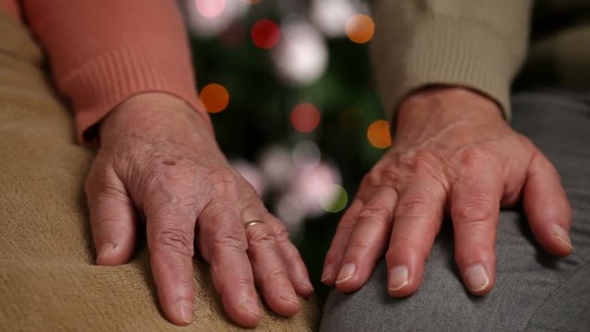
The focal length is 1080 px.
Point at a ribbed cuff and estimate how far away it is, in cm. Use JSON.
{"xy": [124, 85], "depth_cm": 73.3}
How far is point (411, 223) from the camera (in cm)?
63.5
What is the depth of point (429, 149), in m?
0.694
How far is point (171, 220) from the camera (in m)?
0.626
